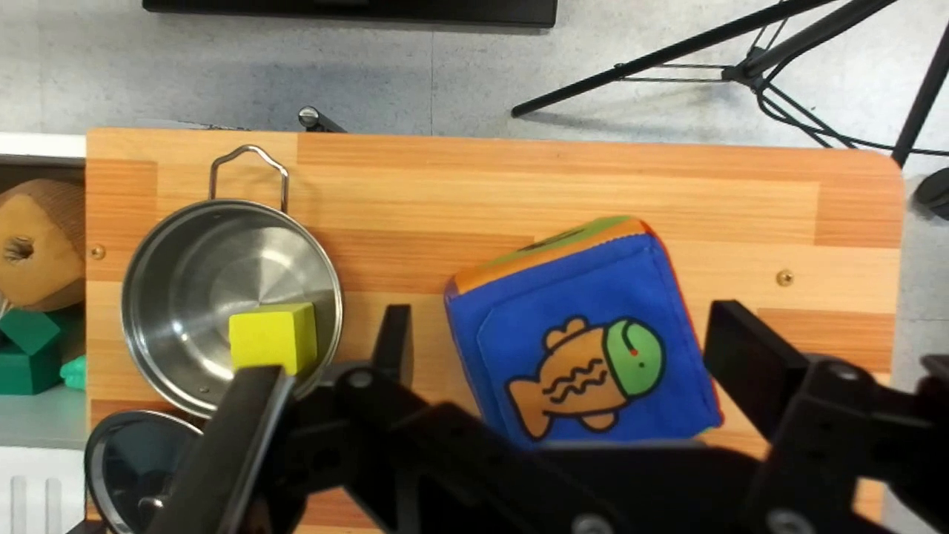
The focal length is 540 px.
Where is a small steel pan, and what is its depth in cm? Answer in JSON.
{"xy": [222, 245], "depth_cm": 27.4}
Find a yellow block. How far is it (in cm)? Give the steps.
Location: (267, 337)
Opposite edges: (229, 344), (317, 337)
Size in pixels = √((317 − 229)² + (344 − 337)²) = 88 px
Real size ≈ 4.1 cm
Depth = focal length × real size / size in pixels = 540 × 4.1 / 88 = 25.2 cm
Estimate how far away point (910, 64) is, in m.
0.839
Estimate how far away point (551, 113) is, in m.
0.855
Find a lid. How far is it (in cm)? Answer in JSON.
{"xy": [137, 460], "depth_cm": 26.7}
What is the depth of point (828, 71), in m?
0.844
